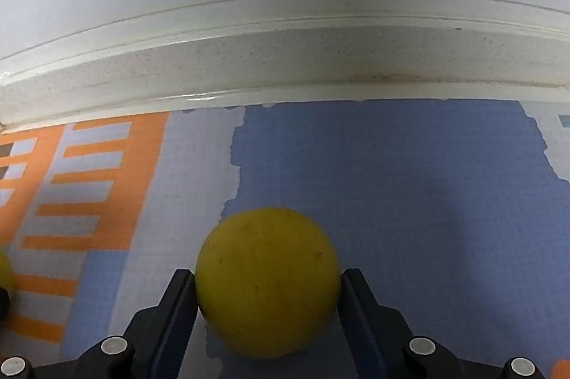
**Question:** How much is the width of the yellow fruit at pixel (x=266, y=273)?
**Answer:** 4.4 centimetres

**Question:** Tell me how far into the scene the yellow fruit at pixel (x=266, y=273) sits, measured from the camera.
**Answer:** 9.8 centimetres

